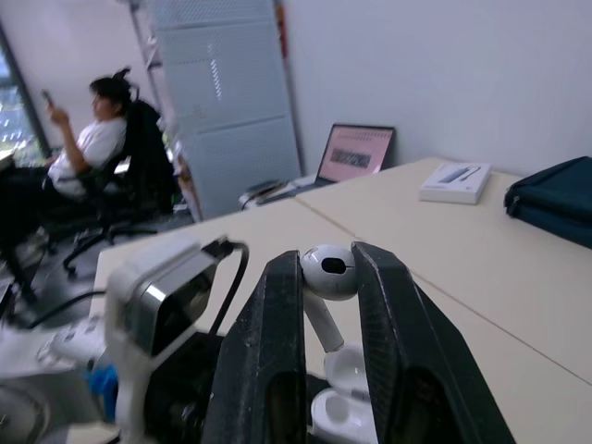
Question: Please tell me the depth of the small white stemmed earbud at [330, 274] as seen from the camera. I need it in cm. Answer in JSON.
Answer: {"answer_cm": 9.6}

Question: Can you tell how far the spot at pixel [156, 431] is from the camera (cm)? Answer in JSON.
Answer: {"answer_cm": 18.0}

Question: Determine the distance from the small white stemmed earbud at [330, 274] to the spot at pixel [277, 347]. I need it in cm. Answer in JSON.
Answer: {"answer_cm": 3.7}

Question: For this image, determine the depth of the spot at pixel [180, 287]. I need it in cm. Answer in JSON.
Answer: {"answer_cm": 16.1}

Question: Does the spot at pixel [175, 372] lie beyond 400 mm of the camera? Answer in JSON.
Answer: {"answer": false}

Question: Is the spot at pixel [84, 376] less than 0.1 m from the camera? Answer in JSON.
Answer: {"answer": false}

